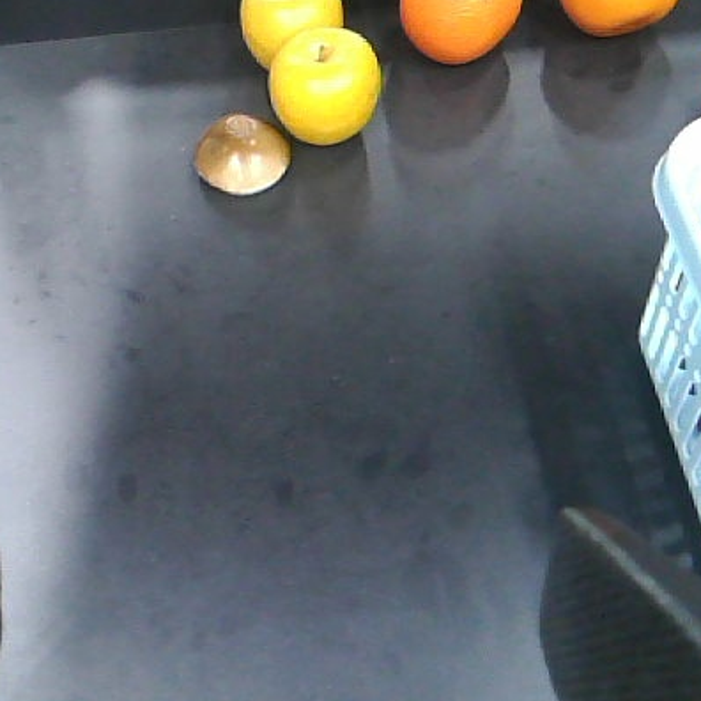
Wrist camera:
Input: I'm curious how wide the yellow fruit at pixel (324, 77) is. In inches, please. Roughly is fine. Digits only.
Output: 3
